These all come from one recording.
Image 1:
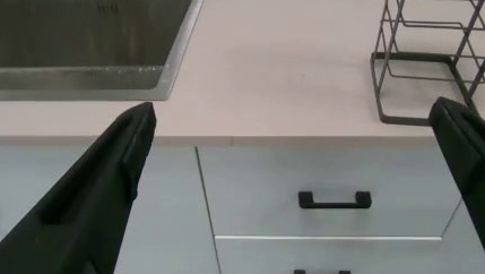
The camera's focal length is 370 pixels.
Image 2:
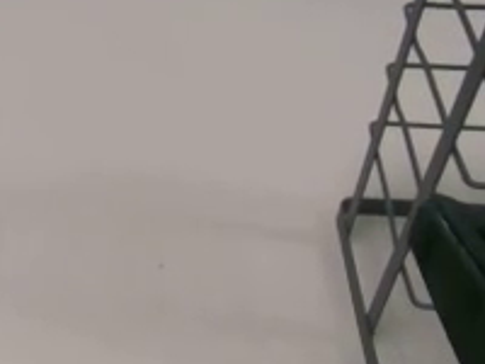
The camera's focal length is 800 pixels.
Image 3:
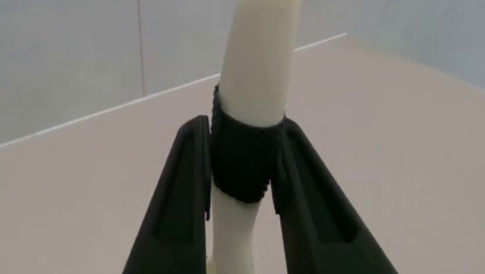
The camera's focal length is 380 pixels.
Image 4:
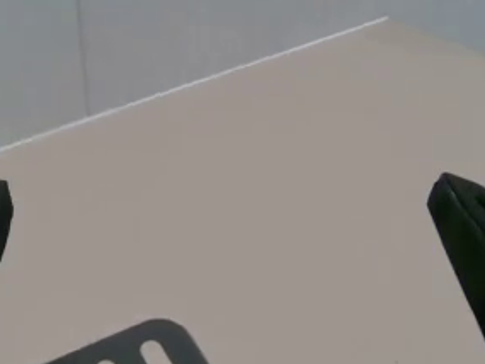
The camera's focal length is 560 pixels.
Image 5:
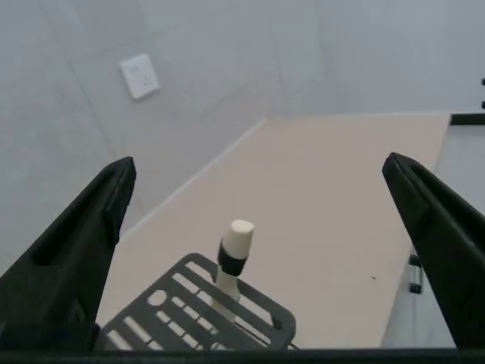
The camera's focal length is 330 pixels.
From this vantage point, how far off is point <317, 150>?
Around 36.9 in

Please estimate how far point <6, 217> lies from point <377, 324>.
Around 25.2 in

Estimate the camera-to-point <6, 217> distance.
Around 23.2 in

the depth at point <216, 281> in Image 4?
Around 20.5 in

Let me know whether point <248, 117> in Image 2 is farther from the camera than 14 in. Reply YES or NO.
YES

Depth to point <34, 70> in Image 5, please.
Around 24.6 in

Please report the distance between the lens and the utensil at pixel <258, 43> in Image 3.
Around 3.8 in

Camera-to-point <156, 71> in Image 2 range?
Around 23.2 in

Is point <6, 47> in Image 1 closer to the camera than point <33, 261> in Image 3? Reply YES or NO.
NO

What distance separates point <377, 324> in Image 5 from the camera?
Around 17.4 in

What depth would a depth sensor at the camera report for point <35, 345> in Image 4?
Around 17.0 in

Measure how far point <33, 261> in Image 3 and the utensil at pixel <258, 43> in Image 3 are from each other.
Around 17.6 in

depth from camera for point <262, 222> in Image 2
Around 18.3 in

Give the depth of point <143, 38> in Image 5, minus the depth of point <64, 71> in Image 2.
10.9 in

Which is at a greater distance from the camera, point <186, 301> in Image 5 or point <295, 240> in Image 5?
Point <295, 240> in Image 5

